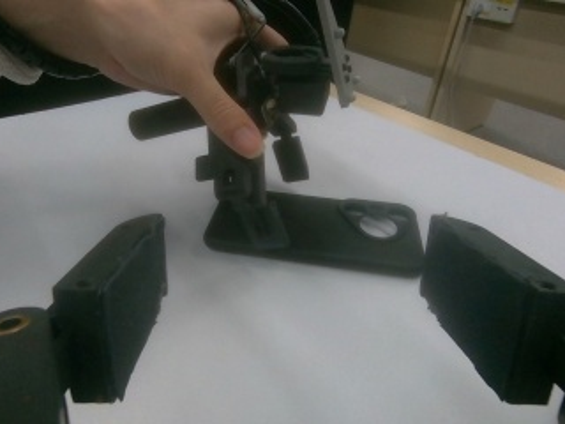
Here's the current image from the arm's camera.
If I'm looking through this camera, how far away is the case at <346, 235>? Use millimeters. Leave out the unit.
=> 293
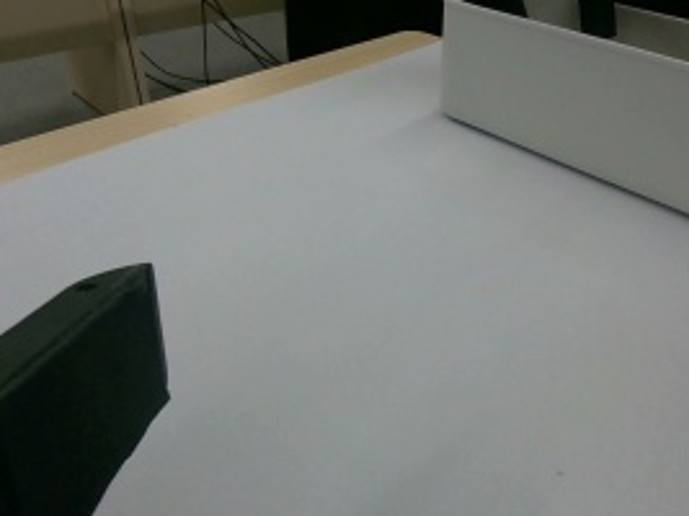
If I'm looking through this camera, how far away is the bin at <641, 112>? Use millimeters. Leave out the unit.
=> 328
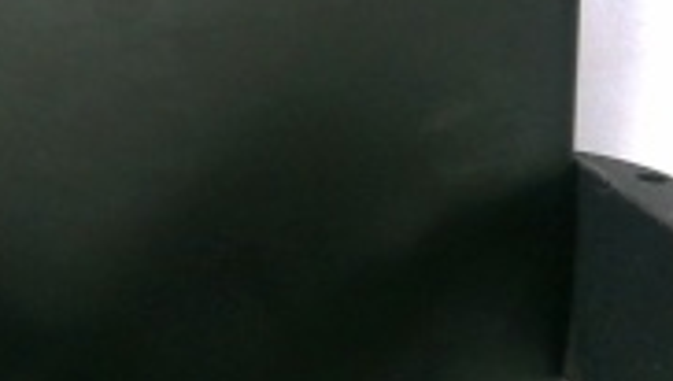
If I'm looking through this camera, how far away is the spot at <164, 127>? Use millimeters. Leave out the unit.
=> 77
